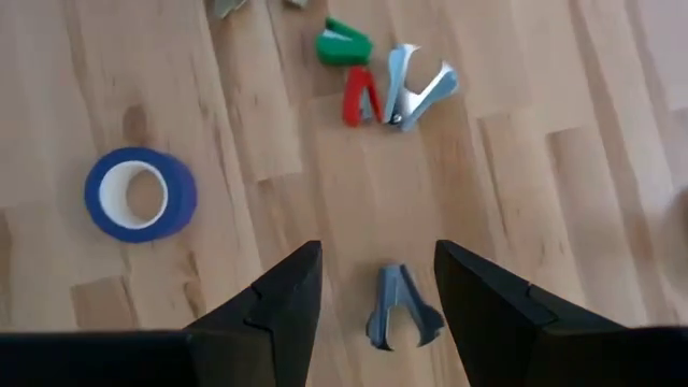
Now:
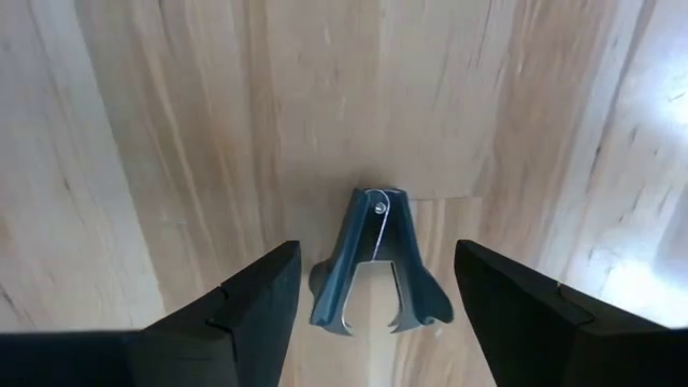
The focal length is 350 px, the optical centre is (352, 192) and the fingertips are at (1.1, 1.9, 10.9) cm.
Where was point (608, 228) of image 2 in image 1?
[536, 268]
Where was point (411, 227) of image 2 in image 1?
[413, 284]
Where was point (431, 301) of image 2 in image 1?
[433, 321]
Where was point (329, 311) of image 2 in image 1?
[379, 335]
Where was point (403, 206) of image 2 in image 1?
[406, 273]
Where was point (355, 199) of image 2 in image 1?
[380, 273]
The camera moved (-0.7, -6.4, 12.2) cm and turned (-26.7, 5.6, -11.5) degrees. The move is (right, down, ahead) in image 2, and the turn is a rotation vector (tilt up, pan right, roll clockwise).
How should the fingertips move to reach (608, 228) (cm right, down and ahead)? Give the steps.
Match in image 1: (536, 268)
Lens distortion: small
With the camera's turn undone = (536, 268) rotated by (26.7, -5.6, 11.5) degrees = (491, 134)
Parallax in x = 491 − 608 = -117 px
Pixels from centre = 491 − 352 = 139 px
Depth = (focal length × move right − pixels from centre × move ahead) ÷ parallax = (350 × (-0.7) − 139 × 12.2) ÷ (-117) = (-245 − 1695.8) ÷ (-117) = -1940.8 ÷ (-117) = 16.6 cm
Right of the camera ≈ 12.4 cm
Down from the camera ≈ 1.7 cm
Offset = (right, down, depth) − fingertips = (12.4, 1.7, 16.6) − (1.1, 1.9, 10.9) = (11.3, -0.2, 5.7) cm
Is that point where the fingertips would close? no
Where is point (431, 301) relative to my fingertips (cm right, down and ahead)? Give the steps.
Match in image 1: (433, 321)
Lens distortion: small
With the camera's turn undone = (433, 321) rotated by (26.7, -5.6, 11.5) degrees = (384, 162)
Parallax in y = 162 − 301 = -139 px
Pixels from centre = 162 − 192 = -30 px
Depth = (focal length × move down − pixels from centre × move ahead) ÷ parallax = (350 × (-6.4) − (-30) × 12.2) ÷ (-139) = (-2240 − (-366)) ÷ (-139) = -1874 ÷ (-139) = 13.5 cm
Right of the camera = (x − centre x) × depth ÷ focal length = (431 − 352) × 13.5 ÷ 350 = 3.0 cm
Down from the camera = (y − centre y) × depth ÷ focal length = (301 − 192) × 13.5 ÷ 350 = 4.2 cm
Offset = (right, down, depth) − fingertips = (3.0, 4.2, 13.5) − (1.1, 1.9, 10.9) = (1.9, 2.3, 2.6) cm
Is that point where the fingertips would close? no
